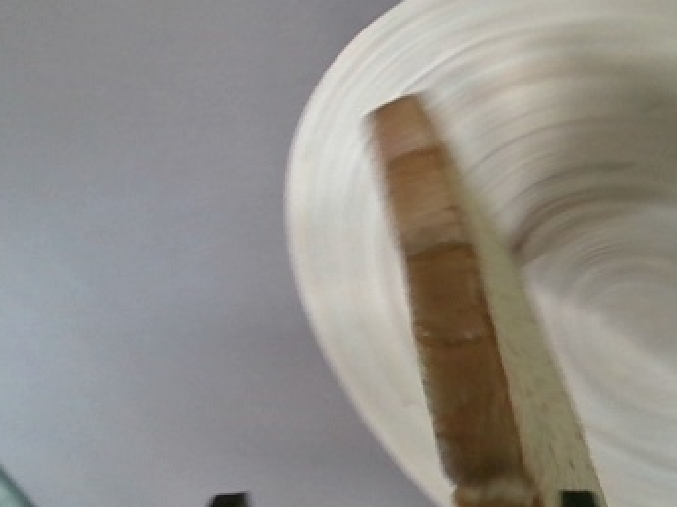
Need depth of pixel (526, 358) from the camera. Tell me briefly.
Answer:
The z-distance from the camera to pixel (526, 358) is 6.9 inches.
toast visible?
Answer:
Yes
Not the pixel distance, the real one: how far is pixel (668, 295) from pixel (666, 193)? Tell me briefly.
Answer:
The straight-line distance between pixel (668, 295) and pixel (666, 193) is 1.6 inches.
